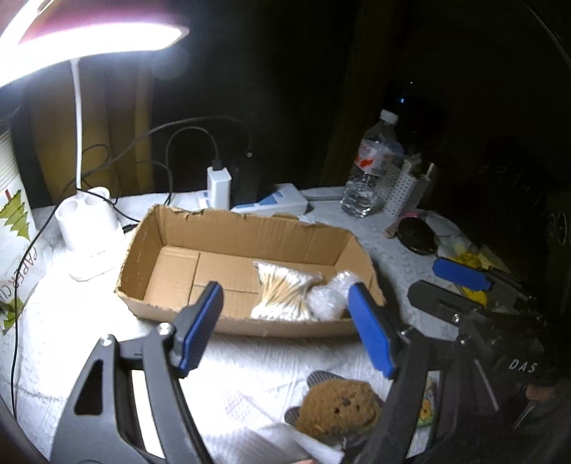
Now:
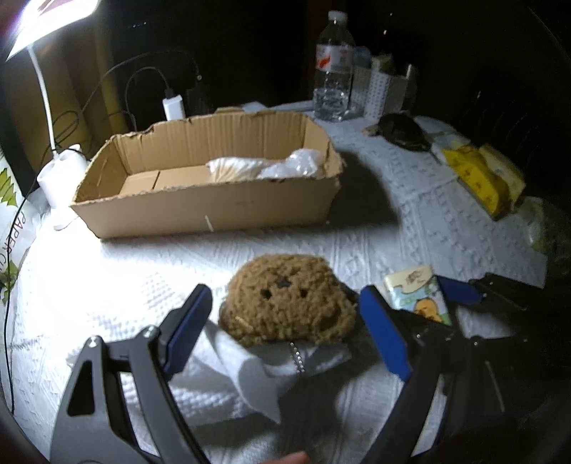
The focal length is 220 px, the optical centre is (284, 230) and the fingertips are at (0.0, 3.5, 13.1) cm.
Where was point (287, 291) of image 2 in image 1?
[349, 408]
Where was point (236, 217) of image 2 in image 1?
[289, 332]
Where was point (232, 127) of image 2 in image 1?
[284, 232]
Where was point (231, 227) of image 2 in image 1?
[280, 335]
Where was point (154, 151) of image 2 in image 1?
[199, 232]
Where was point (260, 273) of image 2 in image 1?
[333, 398]
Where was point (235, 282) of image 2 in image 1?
[312, 403]
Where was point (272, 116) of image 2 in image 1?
[323, 229]
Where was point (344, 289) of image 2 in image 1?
[378, 401]
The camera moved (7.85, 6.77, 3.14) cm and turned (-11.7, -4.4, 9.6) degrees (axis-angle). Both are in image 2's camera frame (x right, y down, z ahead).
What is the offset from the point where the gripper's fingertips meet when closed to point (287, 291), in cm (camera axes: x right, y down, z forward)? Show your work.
Match in image 1: (349, 408)
Lens distortion: too large to triangulate
Depth by eye ≈ 10.9 cm
Right of the camera = (x − centre x) × depth ÷ focal length = (287 − 284) × 10.9 ÷ 220 = 0.1 cm
Down from the camera = (y − centre y) × depth ÷ focal length = (291 − 230) × 10.9 ÷ 220 = 3.0 cm
Offset = (right, down, depth) − fingertips = (0.1, 3.0, 10.9) − (0.0, 3.5, 13.1) = (0.1, -0.5, -2.2) cm
Between the fingers? yes
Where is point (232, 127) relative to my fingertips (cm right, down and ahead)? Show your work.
Match in image 1: (284, 232)
Lens distortion: too large to triangulate
Depth by eye ≈ 23.7 cm
Right of the camera ≈ -6.1 cm
Down from the camera ≈ -12.3 cm
Offset = (right, down, depth) − fingertips = (-6.1, -12.3, 23.7) − (0.0, 3.5, 13.1) = (-6.1, -15.8, 10.6) cm
Between the fingers? no
